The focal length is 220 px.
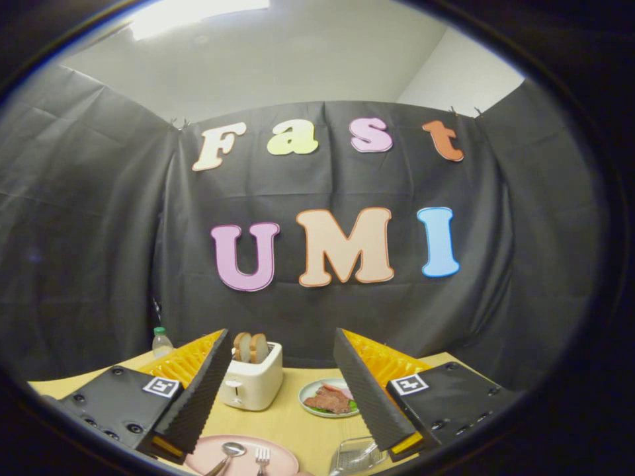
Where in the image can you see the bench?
(283, 416)

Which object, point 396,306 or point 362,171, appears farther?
point 362,171

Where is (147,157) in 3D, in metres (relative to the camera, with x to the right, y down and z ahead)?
(-0.893, -0.523, 0.823)

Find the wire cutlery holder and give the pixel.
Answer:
[354,456]

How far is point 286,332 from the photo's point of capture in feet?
2.486

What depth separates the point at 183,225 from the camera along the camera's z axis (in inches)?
34.69

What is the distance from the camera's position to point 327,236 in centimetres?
80.9

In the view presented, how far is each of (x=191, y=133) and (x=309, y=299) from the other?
1.269 metres

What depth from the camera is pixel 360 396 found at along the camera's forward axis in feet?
0.261

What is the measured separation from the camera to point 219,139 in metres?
0.967

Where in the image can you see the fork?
(262, 456)

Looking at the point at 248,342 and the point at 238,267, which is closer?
the point at 248,342

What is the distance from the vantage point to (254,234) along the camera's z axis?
83.8cm

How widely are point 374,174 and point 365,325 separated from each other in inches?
26.48

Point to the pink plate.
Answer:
(210, 456)

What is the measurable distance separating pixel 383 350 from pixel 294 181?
841 millimetres

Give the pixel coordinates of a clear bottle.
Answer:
[162, 342]

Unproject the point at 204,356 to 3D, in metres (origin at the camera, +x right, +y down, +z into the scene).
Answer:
(-0.060, 0.075, 0.090)

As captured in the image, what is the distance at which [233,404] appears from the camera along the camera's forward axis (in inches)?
12.73

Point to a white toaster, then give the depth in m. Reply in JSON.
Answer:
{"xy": [251, 385], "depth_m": 0.340}

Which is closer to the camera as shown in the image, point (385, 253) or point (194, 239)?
point (385, 253)

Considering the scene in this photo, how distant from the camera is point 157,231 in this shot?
85.5 cm

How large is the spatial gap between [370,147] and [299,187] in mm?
382
